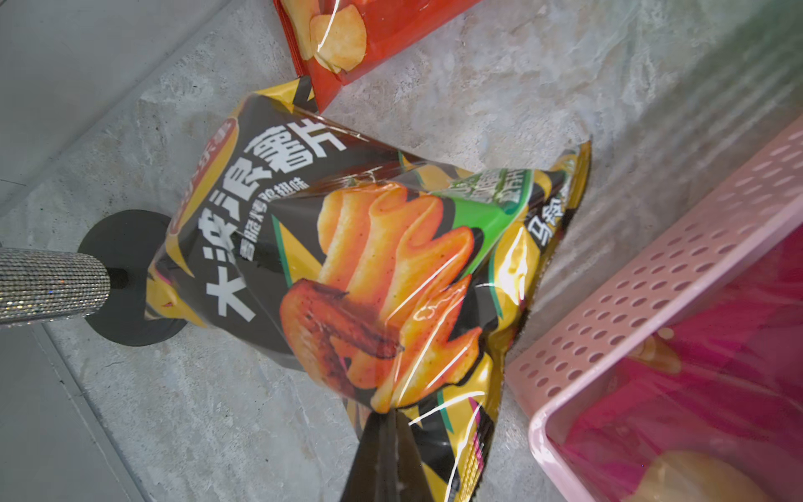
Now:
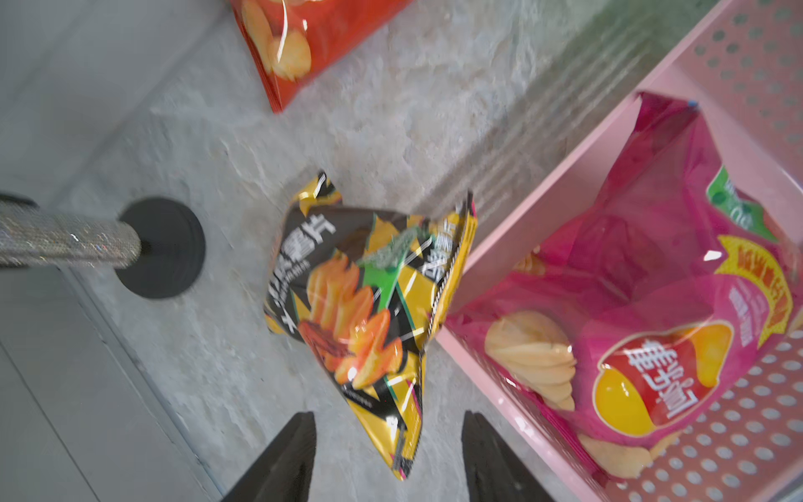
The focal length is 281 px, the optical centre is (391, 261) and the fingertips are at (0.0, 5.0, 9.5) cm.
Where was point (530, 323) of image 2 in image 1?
[711, 479]
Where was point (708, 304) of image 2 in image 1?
out of view
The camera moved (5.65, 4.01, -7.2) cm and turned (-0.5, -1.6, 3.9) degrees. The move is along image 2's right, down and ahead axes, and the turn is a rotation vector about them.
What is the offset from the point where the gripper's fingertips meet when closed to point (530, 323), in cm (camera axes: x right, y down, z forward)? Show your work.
Match in image 1: (711, 479)
Lens distortion: small
With the camera's turn undone = (711, 479) rotated by (0.5, 1.6, -3.9) degrees = (742, 459)
Shift in x = 742 − 530 = 212 px
Pixels from centre = 742 − 391 = 351 px
Depth = (focal length × move right − pixels from centre × move ahead) ÷ shift = (281 × 5.65 − 351 × (-7.2)) ÷ 212 = (1587.65 − (-2527.2)) ÷ 212 = 4114.85 ÷ 212 = 19.4 cm
Right of the camera ≈ 9.6 cm
Down from the camera ≈ 4.0 cm
Offset = (right, down, depth) − fingertips = (9.6, 4.0, 19.4) − (0.0, 5.0, 9.5) = (9.6, -1.0, 9.9) cm
Between the fingers? no
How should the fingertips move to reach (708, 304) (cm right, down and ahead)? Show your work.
Match in image 1: out of view, so can't triangulate
Depth by eye ≈ 15.7 cm
Right of the camera ≈ 17.8 cm
Down from the camera ≈ 2.2 cm
Offset = (right, down, depth) − fingertips = (17.8, 2.2, 15.7) − (0.0, 5.0, 9.5) = (17.8, -2.8, 6.2) cm
Between the fingers? no
